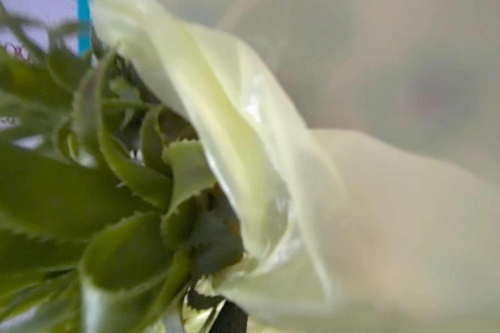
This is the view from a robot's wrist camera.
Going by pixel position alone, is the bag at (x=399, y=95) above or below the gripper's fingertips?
above
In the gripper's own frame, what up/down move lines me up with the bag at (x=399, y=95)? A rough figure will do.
5 cm up
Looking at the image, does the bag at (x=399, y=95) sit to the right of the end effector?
yes
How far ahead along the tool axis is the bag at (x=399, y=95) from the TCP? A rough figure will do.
approximately 11 cm
